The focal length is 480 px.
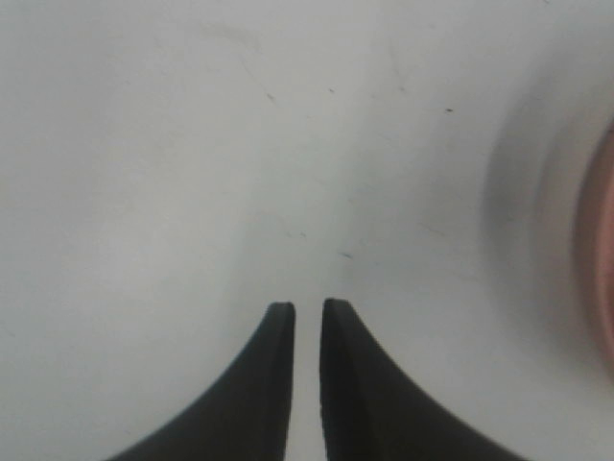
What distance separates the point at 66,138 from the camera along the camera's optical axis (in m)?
0.221

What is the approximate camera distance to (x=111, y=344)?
221mm

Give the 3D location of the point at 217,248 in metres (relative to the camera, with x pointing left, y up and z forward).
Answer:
(0.041, -0.017, 0.221)

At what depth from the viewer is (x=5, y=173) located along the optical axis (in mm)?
221

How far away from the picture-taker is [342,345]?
9.3 cm

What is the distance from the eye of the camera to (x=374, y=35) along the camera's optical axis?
0.219 metres

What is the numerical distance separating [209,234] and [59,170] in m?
0.074

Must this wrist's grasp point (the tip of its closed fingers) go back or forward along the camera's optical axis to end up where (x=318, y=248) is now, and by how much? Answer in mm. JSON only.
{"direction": "forward", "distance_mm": 101}

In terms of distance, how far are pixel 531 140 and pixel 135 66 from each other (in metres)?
0.184

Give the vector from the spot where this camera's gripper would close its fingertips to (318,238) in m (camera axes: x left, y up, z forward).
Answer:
(-0.005, 0.019, 0.101)

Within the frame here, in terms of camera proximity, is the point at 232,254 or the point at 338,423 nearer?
the point at 338,423

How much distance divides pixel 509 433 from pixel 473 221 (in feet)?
0.331

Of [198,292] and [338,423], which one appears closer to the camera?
[338,423]

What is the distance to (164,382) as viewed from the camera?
222mm

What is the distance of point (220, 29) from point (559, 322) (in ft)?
0.676

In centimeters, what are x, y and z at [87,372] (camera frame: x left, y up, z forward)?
(10.0, -7.3, 22.2)

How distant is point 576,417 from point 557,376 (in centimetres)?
2.2

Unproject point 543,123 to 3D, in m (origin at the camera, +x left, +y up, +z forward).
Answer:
(-0.107, 0.040, 0.220)

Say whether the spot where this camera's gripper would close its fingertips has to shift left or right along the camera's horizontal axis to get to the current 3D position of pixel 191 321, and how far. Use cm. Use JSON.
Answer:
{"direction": "left", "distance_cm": 5.3}

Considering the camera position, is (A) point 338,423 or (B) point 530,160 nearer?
(A) point 338,423

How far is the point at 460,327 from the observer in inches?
8.80

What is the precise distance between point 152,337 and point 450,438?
0.601 feet

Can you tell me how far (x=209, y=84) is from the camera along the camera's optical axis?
220 mm

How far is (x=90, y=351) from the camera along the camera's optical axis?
0.727 feet

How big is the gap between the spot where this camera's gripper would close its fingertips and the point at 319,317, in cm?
10.4
